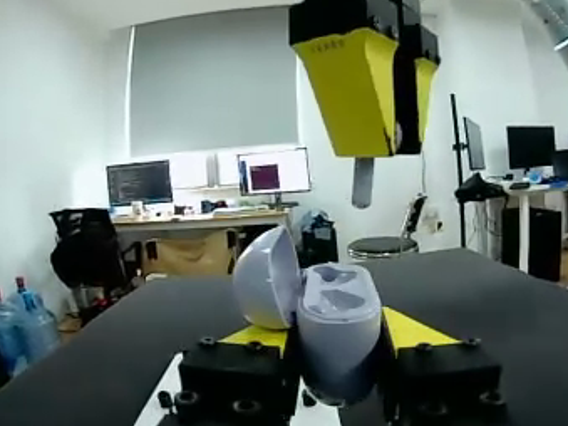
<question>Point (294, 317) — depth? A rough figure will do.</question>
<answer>The z-distance from the camera to point (294, 317) is 10 cm.</answer>
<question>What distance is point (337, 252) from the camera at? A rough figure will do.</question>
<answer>The camera is separated from point (337, 252) by 264 cm.</answer>
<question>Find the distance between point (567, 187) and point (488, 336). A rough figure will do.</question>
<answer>From point (567, 187) to point (488, 336) it is 239 cm.</answer>
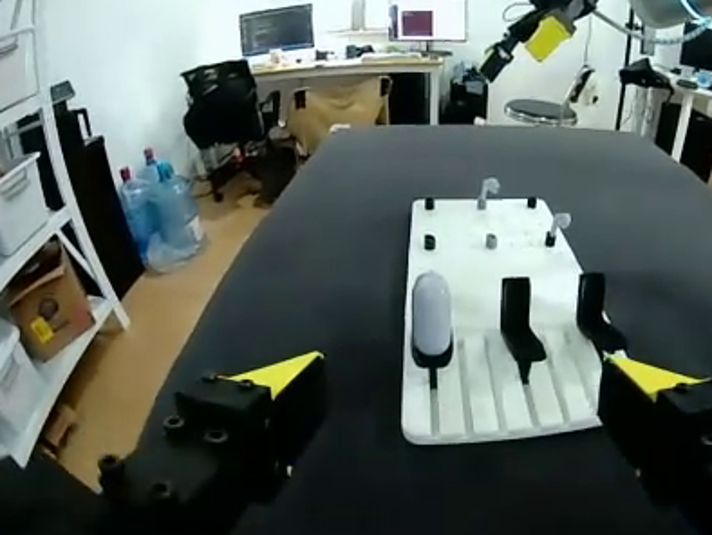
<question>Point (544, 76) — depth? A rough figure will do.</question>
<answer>The z-distance from the camera to point (544, 76) is 239 cm.</answer>
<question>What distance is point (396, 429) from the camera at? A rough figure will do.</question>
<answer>The camera is separated from point (396, 429) by 22 cm.</answer>
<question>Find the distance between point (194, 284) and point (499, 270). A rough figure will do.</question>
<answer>From point (194, 284) to point (499, 270) it is 160 cm.</answer>
